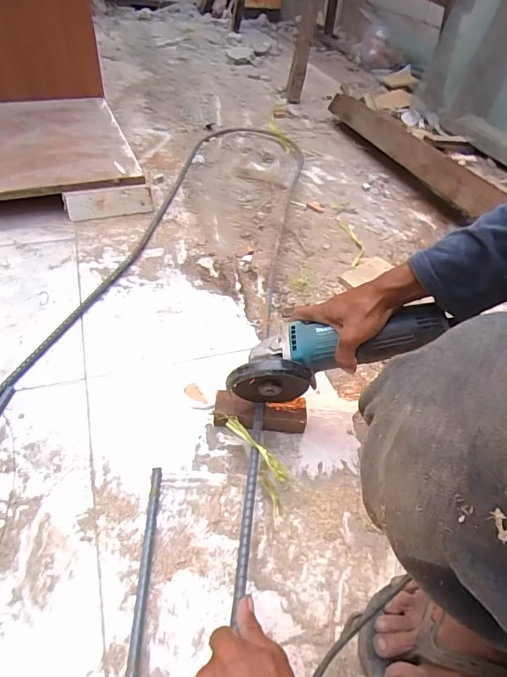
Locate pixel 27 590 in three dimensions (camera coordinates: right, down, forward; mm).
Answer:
(-234, 260, 446)

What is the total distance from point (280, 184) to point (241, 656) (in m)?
1.075

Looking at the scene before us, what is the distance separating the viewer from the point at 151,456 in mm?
569

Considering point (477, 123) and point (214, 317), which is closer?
point (214, 317)

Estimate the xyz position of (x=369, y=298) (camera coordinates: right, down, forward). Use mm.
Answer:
(130, -45, 484)

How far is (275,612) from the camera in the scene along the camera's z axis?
1.477 ft

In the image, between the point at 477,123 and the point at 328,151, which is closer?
the point at 328,151

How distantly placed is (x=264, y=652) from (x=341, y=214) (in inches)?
37.13

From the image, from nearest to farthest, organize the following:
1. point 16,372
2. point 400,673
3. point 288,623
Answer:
point 400,673, point 288,623, point 16,372

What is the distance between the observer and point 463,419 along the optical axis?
0.169 metres

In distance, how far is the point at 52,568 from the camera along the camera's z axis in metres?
0.461

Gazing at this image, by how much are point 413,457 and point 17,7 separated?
1.328m

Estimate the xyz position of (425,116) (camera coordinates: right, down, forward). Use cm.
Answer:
(64.7, -83.6, 162.4)

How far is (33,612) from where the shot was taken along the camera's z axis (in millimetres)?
432

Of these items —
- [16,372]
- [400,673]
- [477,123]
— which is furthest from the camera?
[477,123]

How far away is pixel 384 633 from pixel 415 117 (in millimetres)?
1719

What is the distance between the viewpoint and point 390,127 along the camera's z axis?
4.131ft

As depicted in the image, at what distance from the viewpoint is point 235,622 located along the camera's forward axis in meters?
0.392

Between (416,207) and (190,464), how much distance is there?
930mm

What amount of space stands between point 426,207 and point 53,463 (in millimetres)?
1060

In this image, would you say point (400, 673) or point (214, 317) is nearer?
point (400, 673)

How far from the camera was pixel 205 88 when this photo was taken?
5.863ft

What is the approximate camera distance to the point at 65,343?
0.692 meters
